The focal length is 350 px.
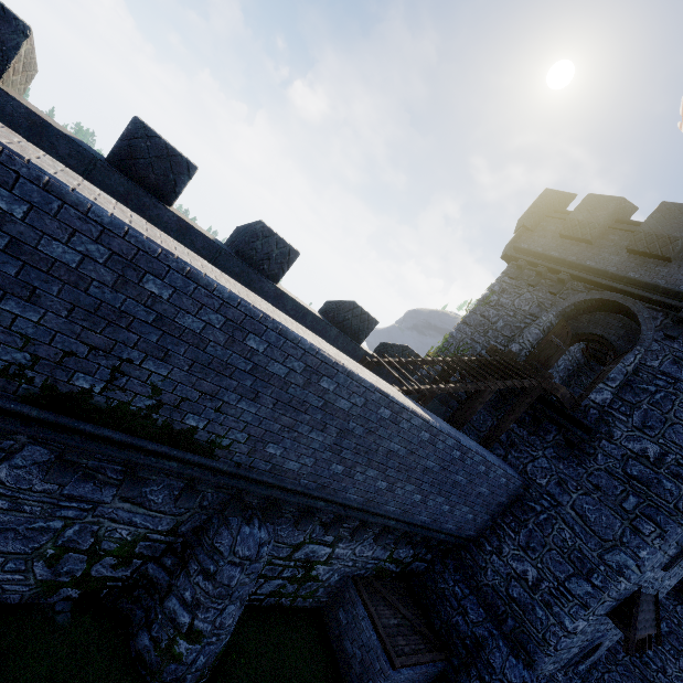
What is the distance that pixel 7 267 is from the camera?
11.6ft

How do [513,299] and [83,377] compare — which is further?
[513,299]

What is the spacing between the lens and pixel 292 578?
9091mm

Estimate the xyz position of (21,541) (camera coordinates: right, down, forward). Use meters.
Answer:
(-5.00, 3.11, 5.42)

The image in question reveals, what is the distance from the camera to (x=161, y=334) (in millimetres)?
4459

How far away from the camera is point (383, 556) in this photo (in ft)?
34.8

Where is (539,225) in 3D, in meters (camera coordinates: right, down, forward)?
(8.60, -5.05, 15.56)

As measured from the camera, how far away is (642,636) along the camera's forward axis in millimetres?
11059

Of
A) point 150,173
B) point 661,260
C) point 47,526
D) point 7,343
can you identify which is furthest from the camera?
point 661,260

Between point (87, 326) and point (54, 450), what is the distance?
233 centimetres

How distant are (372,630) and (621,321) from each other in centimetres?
1303

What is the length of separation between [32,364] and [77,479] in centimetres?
237

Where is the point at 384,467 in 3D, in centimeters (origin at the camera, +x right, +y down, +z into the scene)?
(94, 277, 776)

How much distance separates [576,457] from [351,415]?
346 inches

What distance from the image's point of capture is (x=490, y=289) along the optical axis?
16296 mm

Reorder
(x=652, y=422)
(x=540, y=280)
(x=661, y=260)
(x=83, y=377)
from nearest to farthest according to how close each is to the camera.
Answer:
1. (x=83, y=377)
2. (x=652, y=422)
3. (x=661, y=260)
4. (x=540, y=280)

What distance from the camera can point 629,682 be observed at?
56.8 feet

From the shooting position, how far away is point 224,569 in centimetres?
655

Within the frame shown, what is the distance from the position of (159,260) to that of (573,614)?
12994 millimetres

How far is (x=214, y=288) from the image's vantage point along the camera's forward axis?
177 inches

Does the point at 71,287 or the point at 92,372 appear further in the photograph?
the point at 92,372

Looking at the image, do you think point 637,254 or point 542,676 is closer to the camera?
point 542,676

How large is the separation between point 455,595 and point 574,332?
33.7 feet
